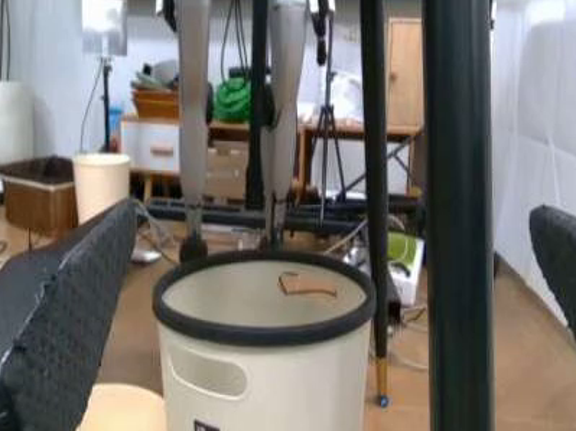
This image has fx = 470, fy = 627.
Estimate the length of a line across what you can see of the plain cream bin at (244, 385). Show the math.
Physical size ≈ 18.9 cm
Opposite edges: (163, 385), (364, 385)
Size in pixels = 364 - 163 = 201 px
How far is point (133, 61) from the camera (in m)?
2.668
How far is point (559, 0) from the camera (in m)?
1.441
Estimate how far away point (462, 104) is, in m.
0.335
